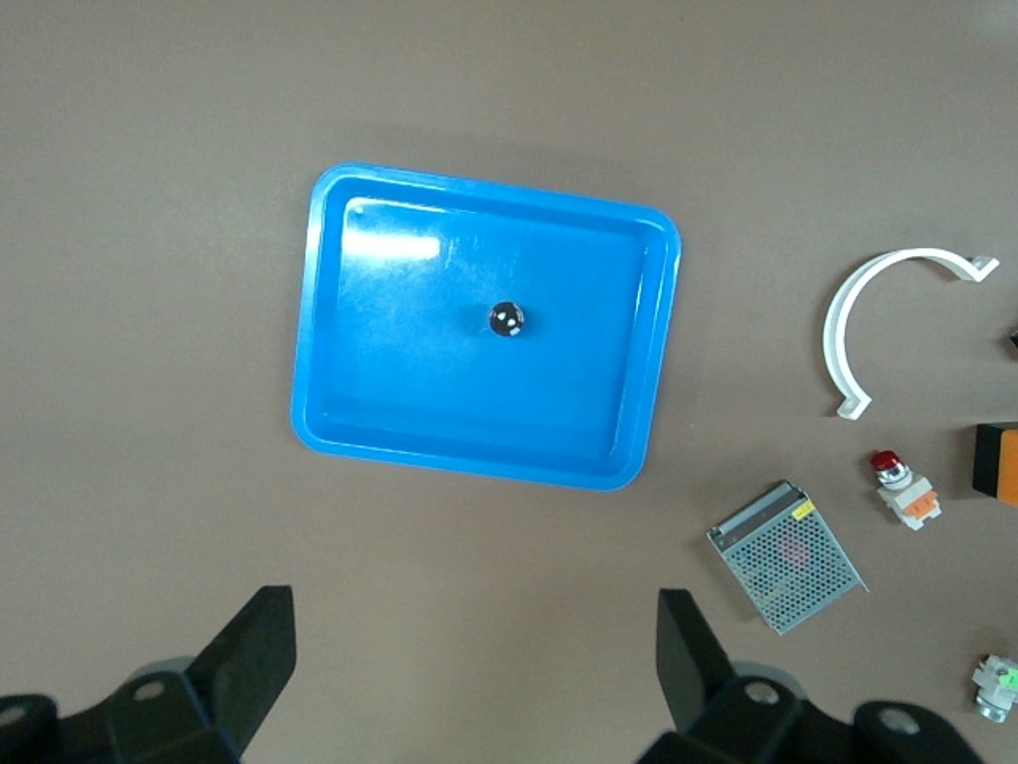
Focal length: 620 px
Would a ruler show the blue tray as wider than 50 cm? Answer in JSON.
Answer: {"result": false}
